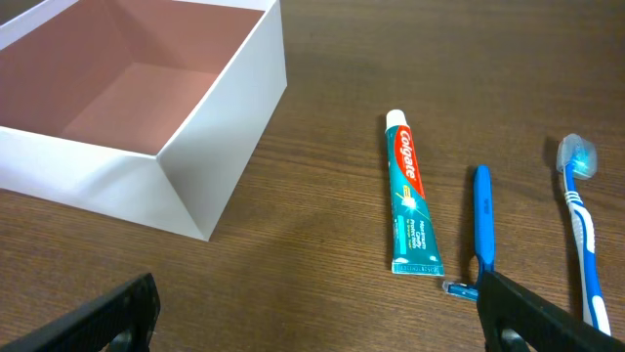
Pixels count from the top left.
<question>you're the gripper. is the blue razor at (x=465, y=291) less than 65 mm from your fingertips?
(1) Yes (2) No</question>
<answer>(2)</answer>
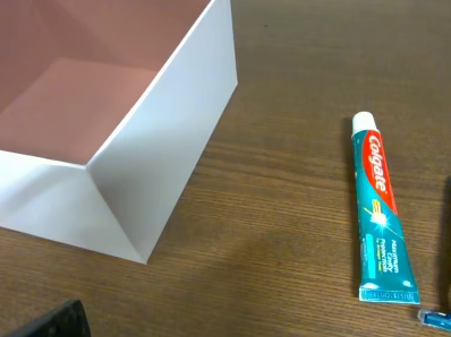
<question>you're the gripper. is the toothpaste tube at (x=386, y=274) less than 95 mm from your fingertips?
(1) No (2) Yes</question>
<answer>(1)</answer>
